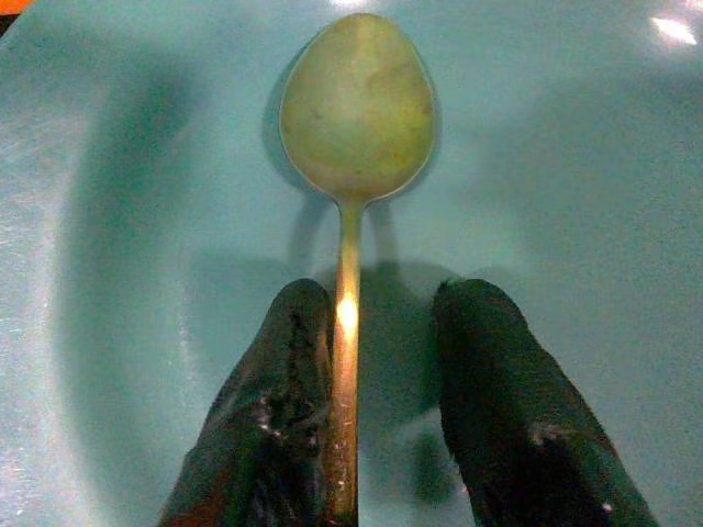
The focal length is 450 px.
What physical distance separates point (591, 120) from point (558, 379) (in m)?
0.067

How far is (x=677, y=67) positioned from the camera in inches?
4.07

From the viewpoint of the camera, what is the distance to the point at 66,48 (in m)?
0.091

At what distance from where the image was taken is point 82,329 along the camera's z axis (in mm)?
92

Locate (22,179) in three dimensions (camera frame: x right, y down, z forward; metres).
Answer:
(-0.067, -0.016, 0.091)

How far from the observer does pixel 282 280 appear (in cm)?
10.8

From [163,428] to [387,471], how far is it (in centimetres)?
4.8

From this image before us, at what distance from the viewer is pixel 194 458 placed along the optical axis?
63 millimetres

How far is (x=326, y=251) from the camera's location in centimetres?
11.0

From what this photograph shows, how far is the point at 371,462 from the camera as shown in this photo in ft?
0.312

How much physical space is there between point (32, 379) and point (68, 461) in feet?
0.064

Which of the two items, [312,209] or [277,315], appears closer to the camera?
[277,315]

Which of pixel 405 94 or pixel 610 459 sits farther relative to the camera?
pixel 405 94

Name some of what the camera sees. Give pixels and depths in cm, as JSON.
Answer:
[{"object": "gold spoon", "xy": [354, 122], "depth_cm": 10.0}]

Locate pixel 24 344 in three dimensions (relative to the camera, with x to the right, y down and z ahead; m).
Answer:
(-0.064, 0.017, 0.087)

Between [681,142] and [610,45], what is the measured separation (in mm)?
28

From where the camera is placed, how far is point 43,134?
0.094m

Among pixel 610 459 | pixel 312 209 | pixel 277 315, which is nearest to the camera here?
pixel 610 459
